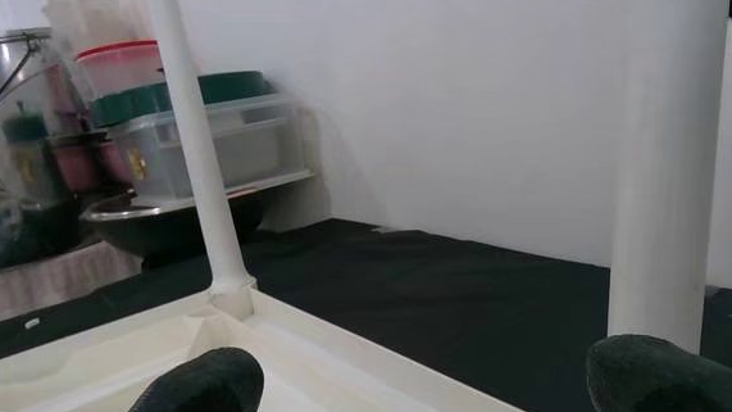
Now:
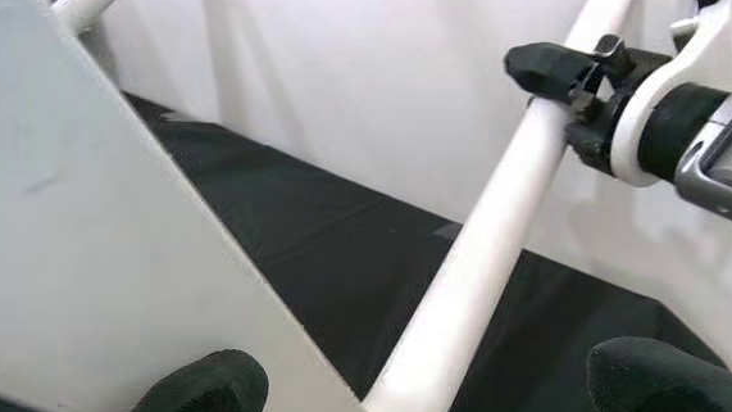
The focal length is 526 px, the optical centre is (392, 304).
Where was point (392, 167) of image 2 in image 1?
[597, 239]
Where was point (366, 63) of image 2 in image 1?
[569, 155]
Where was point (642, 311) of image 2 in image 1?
out of view
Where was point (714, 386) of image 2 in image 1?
on the gripper
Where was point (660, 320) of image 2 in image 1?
out of view
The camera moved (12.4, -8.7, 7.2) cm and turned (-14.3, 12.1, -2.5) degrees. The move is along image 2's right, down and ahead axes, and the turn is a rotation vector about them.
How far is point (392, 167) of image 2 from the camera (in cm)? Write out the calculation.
Same point in image 1: (597, 239)
Lens distortion: small
Corrected for the turn = (597, 239) rotated by (14.3, -12.1, 2.5) degrees = (490, 113)
Parallax in x = 490 - 392 = 98 px
Pixels from centre = 490 - 392 = 98 px
Depth = (focal length * move right - pixels from centre * move ahead) / parallax = (526 * 12.4 - 98 * 7.2) / 98 = (6522.4 - 705.6) / 98 = 5816.8 / 98 = 59.4 cm
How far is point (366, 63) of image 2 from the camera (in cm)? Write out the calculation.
Same point in image 1: (569, 155)
Lens distortion: small
Corrected for the turn = (569, 155) rotated by (14.3, -12.1, 2.5) degrees = (473, 17)
Parallax in x = 473 - 366 = 107 px
Pixels from centre = 473 - 392 = 81 px
Depth = (focal length * move right - pixels from centre * move ahead) / parallax = (526 * 12.4 - 81 * 7.2) / 107 = (6522.4 - 583.2) / 107 = 5939.2 / 107 = 55.5 cm
